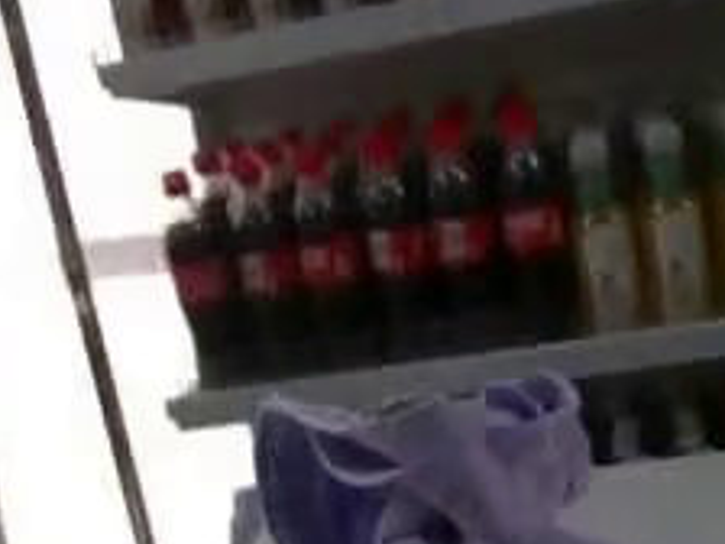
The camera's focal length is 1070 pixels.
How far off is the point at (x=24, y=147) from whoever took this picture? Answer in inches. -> 70.5 in
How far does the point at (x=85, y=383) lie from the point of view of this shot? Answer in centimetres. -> 188.0 cm
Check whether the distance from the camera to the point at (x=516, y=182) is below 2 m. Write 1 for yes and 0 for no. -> 1
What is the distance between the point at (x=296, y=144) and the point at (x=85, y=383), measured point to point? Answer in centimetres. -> 80.6 cm
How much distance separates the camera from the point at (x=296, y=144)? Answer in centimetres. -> 127.7 cm
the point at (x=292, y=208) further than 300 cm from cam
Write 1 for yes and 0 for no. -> 0
